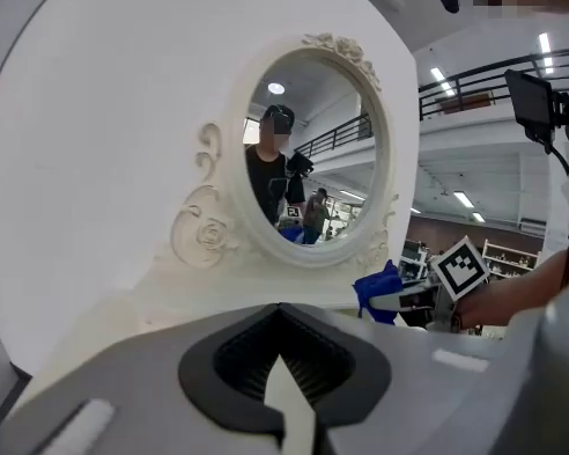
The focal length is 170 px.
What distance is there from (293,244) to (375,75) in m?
0.60

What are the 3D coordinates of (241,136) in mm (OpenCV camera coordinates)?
(-89, -189, 329)

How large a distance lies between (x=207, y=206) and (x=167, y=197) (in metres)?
0.10

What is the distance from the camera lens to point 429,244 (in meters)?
4.28

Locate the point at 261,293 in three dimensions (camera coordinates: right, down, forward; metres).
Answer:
(-0.049, 0.147, 0.375)

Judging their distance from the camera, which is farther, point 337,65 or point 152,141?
point 337,65

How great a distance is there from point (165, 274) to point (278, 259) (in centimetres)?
26.1

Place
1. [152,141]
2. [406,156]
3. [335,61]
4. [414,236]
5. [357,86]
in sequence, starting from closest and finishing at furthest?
1. [152,141]
2. [335,61]
3. [357,86]
4. [406,156]
5. [414,236]

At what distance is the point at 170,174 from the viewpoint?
334mm

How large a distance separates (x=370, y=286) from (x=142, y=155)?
20.96 inches

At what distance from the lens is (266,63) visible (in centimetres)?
31.5

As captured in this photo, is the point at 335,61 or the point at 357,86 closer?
the point at 335,61

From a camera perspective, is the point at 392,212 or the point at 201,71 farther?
the point at 392,212

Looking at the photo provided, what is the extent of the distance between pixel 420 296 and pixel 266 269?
321 millimetres

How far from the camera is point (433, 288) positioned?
0.693 ft

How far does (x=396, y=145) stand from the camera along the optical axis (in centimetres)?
53.7

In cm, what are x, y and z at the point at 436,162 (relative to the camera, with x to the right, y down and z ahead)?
(275.9, -113.5, 248.7)

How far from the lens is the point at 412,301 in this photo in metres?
0.23

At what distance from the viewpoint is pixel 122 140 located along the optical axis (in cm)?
27.3

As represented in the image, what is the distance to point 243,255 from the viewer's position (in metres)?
0.39

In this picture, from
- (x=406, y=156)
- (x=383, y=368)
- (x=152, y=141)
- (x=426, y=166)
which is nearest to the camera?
(x=383, y=368)

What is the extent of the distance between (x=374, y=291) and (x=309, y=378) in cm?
24.5

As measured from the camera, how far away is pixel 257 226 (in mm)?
380
